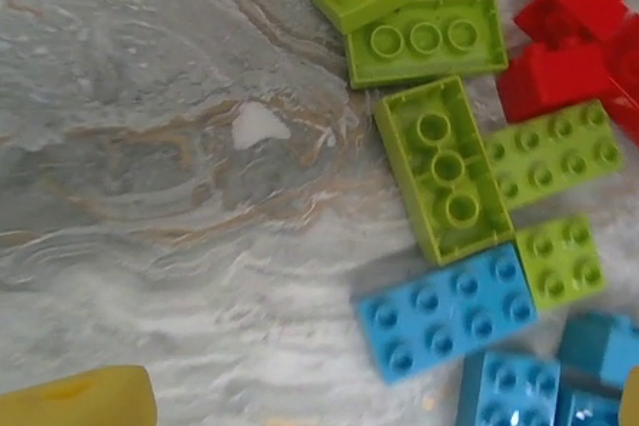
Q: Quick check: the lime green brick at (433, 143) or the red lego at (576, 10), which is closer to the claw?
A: the lime green brick
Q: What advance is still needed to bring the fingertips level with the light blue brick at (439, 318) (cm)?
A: 9.6 centimetres
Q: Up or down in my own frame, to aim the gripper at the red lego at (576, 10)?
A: up
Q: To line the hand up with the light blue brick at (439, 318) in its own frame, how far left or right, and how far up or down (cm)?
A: right: 2.0 centimetres; down: 6.0 centimetres
